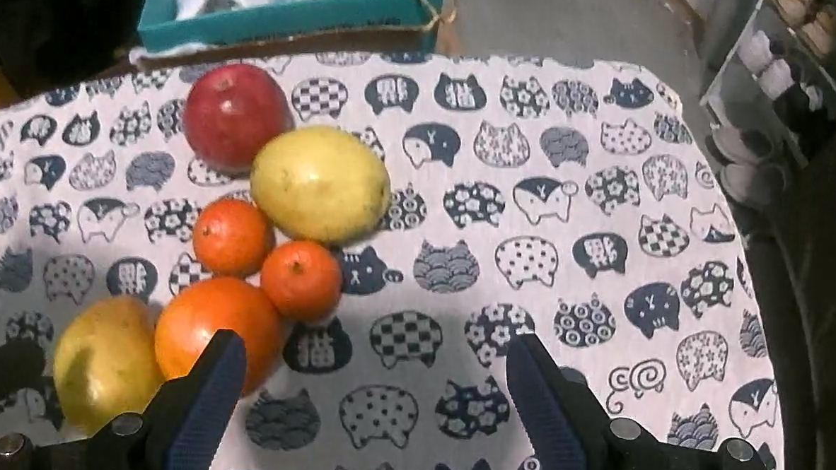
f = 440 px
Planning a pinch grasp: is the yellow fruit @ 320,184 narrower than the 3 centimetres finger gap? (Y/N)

N.

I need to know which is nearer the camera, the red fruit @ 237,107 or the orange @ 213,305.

orange

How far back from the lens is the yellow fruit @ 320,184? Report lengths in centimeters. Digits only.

22.7

